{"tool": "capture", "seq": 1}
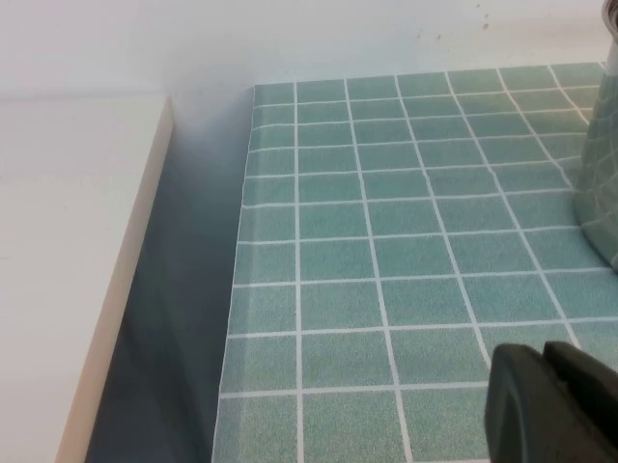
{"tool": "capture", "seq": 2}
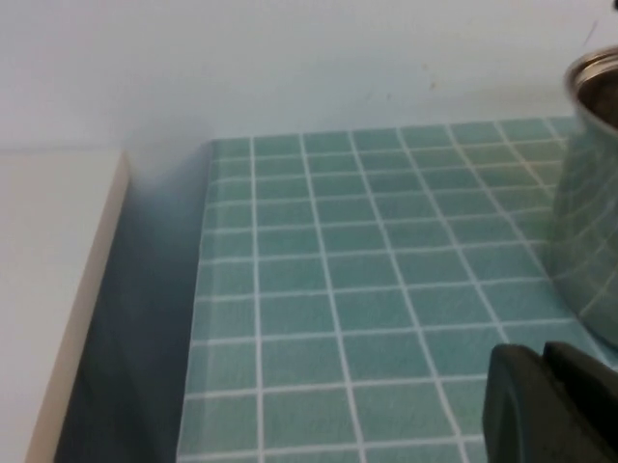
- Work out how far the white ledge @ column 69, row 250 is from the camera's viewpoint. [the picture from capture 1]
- 428 millimeters
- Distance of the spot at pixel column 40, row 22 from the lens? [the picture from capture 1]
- 565 millimeters
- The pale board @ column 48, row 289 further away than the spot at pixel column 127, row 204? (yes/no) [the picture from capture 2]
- no
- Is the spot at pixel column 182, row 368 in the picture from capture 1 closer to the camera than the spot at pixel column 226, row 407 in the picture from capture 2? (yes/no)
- no
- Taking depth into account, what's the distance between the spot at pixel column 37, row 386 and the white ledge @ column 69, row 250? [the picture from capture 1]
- 126 millimeters
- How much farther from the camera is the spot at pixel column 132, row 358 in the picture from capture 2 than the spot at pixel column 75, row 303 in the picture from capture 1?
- 412 millimeters
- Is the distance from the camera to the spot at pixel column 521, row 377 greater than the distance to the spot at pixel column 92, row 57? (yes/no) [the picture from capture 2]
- no
